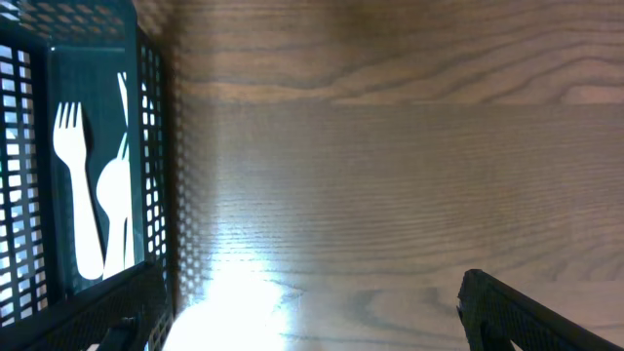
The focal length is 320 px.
the surface at 362,71 camera depth: 29 centimeters.
the surface at 88,43 camera range: 27 centimeters.
spatial distance the surface at 362,71 to the surface at 64,143: 27 centimeters.
the surface at 414,286 camera distance: 32 centimeters.
the surface at 64,143 range from camera: 27 centimeters.
the surface at 587,257/the surface at 83,30 farther from lens: The surface at 587,257.
the surface at 279,190 observed depth: 30 centimeters.
the surface at 83,30 / the surface at 414,286 distance: 37 centimeters.
